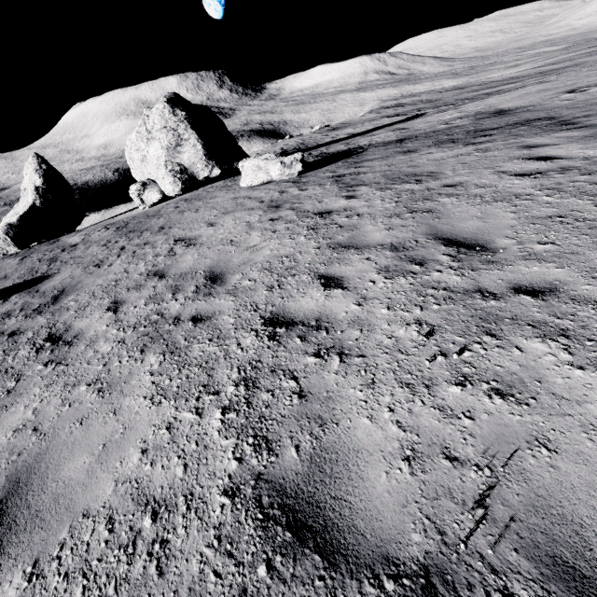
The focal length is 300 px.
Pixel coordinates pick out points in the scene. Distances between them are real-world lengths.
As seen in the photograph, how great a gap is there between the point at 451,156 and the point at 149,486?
10069mm

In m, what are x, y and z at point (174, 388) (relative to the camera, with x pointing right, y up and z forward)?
(-1.35, -0.98, 3.26)

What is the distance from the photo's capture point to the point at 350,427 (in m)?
2.38

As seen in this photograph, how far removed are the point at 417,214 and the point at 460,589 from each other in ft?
17.4

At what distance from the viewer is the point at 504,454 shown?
1.95 m

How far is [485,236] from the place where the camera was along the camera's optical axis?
4.29 m

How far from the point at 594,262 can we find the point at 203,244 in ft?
23.0

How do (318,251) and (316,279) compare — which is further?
(318,251)

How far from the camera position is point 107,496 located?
240 centimetres

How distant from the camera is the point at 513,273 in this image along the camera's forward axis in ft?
11.3

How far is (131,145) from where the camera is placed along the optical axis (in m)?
18.9

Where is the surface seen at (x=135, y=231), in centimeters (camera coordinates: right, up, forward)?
(-588, 241, 1079)

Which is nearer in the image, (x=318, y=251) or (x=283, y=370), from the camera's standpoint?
(x=283, y=370)

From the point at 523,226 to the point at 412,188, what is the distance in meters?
3.08

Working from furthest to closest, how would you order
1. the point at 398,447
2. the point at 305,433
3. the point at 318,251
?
the point at 318,251 > the point at 305,433 > the point at 398,447

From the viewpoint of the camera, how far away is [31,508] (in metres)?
2.48

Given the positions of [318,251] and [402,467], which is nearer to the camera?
[402,467]

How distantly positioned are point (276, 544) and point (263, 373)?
1.48 metres

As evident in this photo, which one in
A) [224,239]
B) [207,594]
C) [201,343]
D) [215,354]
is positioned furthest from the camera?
[224,239]

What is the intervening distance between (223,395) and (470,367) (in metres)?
2.29

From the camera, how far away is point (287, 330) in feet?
11.9

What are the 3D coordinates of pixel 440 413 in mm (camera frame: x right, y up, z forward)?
(1089, -882, 2285)

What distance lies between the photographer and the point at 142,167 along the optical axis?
19.4 metres
